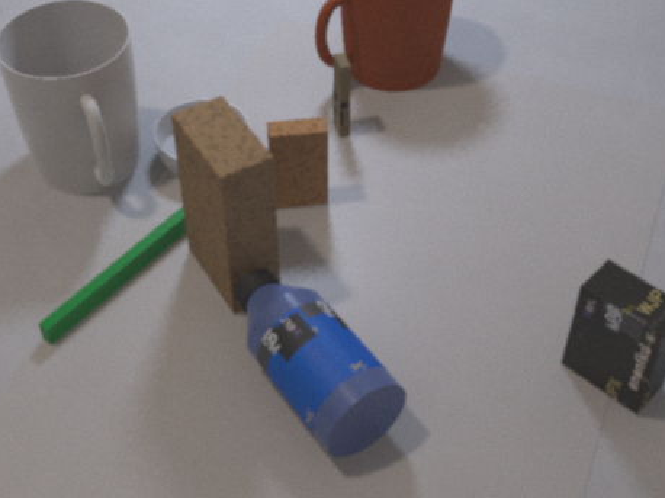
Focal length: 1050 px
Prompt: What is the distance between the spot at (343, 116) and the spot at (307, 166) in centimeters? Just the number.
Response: 8.4

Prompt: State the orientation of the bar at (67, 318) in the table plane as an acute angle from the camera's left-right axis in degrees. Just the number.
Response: 52

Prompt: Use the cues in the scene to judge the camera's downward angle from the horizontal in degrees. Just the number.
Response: 48

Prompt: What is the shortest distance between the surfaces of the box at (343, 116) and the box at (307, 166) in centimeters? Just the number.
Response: 5.9

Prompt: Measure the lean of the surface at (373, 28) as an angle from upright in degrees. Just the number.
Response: 4

